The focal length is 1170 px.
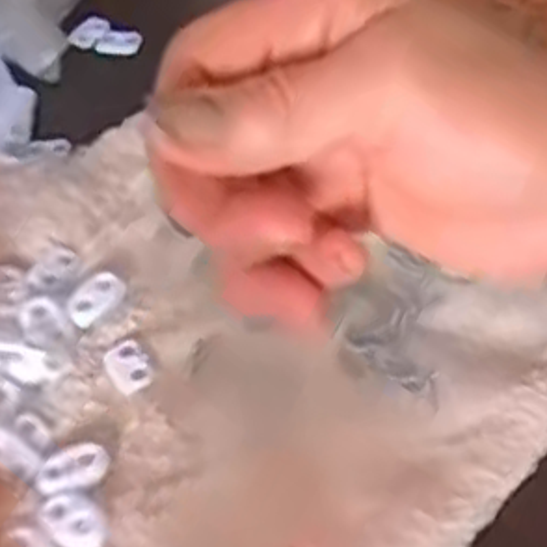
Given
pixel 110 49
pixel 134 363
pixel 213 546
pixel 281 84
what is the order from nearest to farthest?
pixel 281 84 < pixel 213 546 < pixel 134 363 < pixel 110 49

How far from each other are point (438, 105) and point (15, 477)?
0.588 feet

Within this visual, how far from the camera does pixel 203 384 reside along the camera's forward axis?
1.236 ft

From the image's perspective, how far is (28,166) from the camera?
0.45 m

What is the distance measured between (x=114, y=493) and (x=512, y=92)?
0.17 metres

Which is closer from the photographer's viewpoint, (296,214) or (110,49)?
(296,214)

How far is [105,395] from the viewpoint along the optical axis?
38.1 centimetres

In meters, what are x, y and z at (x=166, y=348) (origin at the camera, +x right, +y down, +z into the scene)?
(-0.035, 0.024, 0.389)

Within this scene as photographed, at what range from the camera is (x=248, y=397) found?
36.9 centimetres

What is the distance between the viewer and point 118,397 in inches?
14.97

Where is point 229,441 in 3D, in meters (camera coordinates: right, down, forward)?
(-0.013, 0.051, 0.360)

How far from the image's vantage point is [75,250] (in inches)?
16.55

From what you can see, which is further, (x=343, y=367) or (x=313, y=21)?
(x=343, y=367)

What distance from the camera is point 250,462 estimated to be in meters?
0.35

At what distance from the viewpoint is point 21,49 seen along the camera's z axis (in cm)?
46.8

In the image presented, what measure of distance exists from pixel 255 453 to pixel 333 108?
0.13 m

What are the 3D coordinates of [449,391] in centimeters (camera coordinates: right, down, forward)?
(5.4, 3.6, 35.9)

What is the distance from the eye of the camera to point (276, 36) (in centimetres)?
28.9

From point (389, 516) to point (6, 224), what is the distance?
7.10 inches

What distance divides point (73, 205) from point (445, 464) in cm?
17.2

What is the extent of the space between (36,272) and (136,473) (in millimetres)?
89

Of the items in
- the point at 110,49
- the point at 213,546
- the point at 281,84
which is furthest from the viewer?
the point at 110,49

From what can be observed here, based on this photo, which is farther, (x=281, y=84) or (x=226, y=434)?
(x=226, y=434)
